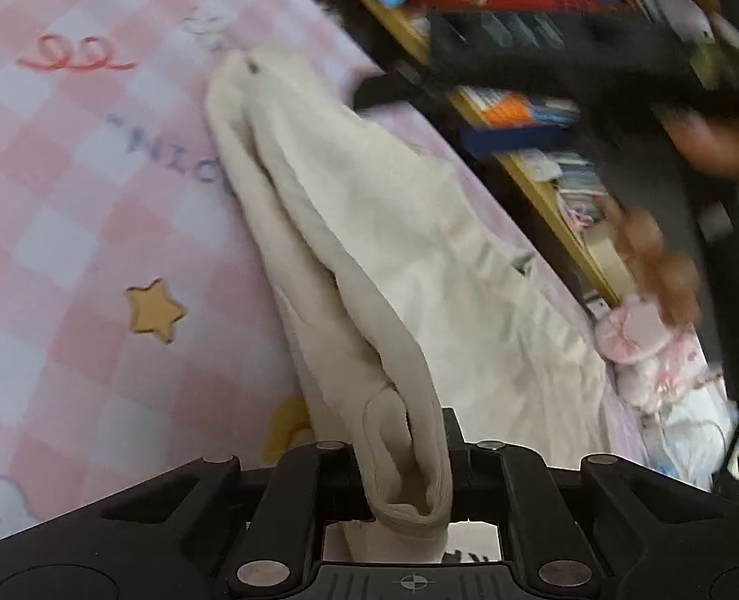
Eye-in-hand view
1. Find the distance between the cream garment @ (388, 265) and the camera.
30.3 cm
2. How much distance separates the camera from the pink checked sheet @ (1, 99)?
15.2 cm
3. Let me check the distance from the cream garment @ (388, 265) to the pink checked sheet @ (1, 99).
22.4 cm
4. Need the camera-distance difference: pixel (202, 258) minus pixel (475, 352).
-14.6 cm
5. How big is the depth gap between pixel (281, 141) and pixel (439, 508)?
14.8 cm
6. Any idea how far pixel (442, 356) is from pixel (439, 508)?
22.5 cm
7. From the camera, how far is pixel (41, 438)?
13.1 cm
